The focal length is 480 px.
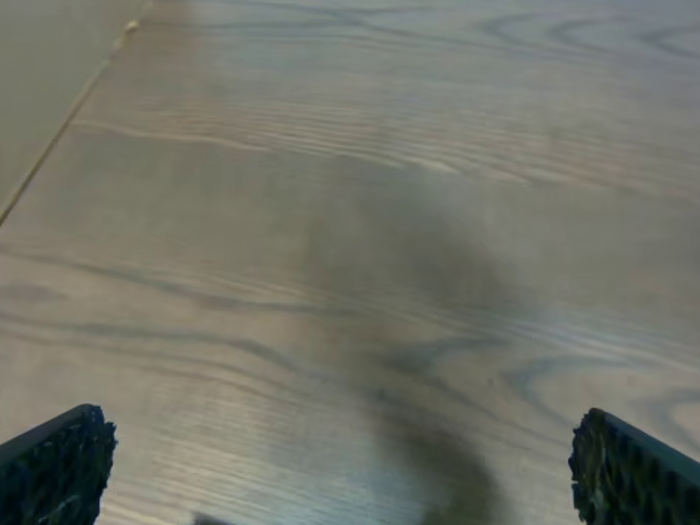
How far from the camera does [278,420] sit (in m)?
0.420

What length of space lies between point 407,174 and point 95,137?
1.318 ft

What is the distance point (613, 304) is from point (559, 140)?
19.8 centimetres

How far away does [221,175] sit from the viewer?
1.830 feet

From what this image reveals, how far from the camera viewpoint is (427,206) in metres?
0.507

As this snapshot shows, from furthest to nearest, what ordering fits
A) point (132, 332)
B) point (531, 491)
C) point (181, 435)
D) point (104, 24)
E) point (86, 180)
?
point (104, 24), point (86, 180), point (132, 332), point (181, 435), point (531, 491)

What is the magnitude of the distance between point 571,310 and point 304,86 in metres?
0.413

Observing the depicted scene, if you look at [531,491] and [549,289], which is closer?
[531,491]

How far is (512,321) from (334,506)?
0.222m

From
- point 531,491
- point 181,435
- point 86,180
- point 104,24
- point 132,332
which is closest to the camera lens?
point 531,491

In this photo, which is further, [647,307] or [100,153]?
[100,153]

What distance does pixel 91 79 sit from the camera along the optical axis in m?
0.652

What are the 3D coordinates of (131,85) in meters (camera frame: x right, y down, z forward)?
(-0.299, -0.242, 0.651)

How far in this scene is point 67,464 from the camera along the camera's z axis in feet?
0.265

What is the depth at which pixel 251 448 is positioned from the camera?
0.412 metres

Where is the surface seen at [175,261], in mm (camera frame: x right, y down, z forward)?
(-185, -1, 509)

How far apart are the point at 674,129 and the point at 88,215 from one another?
66.1 centimetres

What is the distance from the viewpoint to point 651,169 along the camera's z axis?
0.502 m

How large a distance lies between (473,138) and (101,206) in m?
0.435

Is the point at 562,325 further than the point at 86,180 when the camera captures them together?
No

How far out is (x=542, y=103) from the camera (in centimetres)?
55.9

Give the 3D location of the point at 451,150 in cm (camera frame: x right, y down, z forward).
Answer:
(11.3, -12.5, 54.0)

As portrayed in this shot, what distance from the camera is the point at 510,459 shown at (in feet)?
1.268
